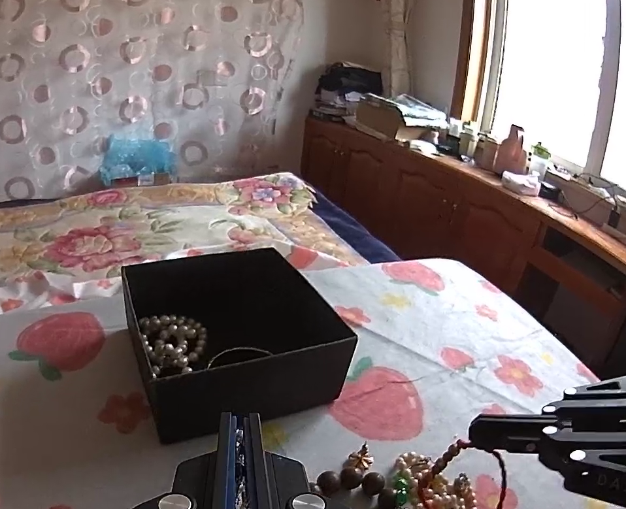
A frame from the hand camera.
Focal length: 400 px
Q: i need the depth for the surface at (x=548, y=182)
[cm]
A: 150.9 centimeters
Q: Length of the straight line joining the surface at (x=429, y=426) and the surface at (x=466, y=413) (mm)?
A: 40 millimeters
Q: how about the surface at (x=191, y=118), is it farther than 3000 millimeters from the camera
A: no
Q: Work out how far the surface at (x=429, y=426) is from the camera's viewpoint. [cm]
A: 26.3 centimeters
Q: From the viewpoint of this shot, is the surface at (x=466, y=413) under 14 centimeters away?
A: no
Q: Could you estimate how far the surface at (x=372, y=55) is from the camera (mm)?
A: 2250 millimeters
